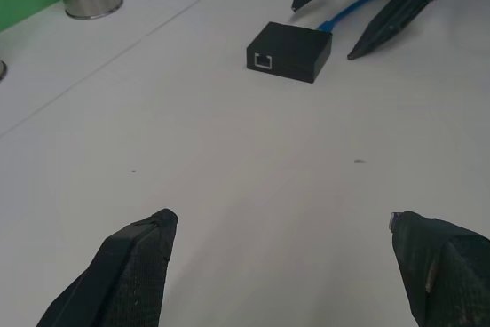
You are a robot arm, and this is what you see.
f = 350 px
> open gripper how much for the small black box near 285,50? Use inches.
Approximately 2.5 in.
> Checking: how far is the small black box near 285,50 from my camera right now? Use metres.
Around 0.275 m.
